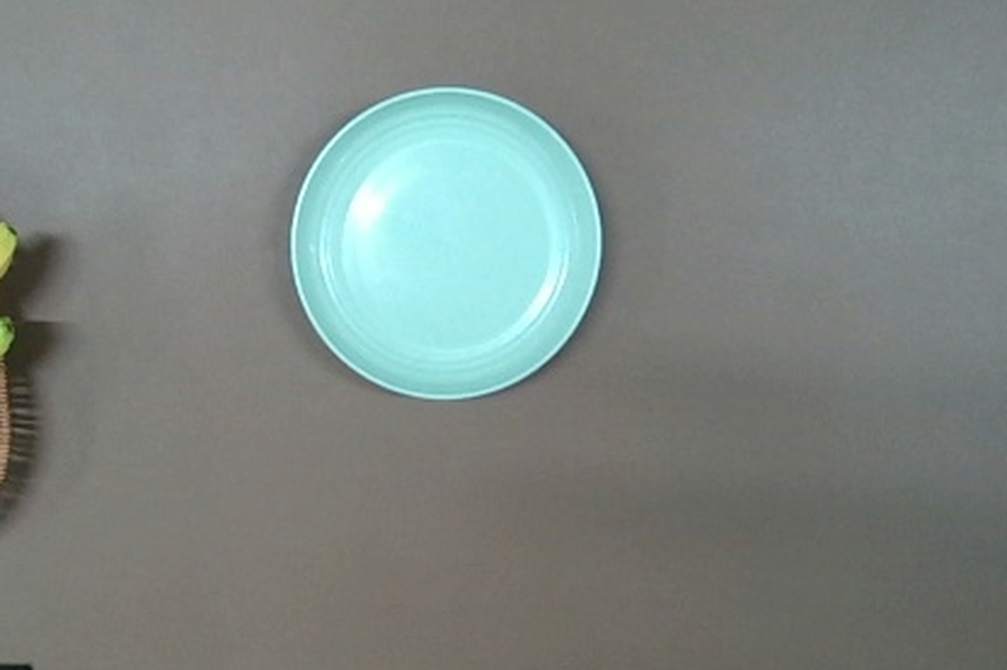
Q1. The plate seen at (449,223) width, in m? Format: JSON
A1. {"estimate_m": 0.199}

